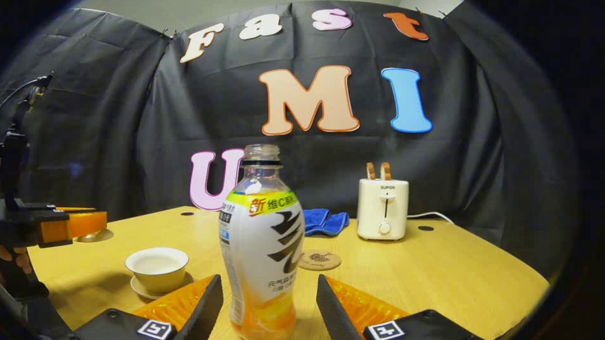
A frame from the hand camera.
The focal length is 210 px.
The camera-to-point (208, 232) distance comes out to 51.7 cm.
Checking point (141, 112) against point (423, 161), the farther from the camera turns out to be point (141, 112).
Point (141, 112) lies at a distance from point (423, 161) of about 132.8 cm.
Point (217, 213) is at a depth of 77.3 cm.
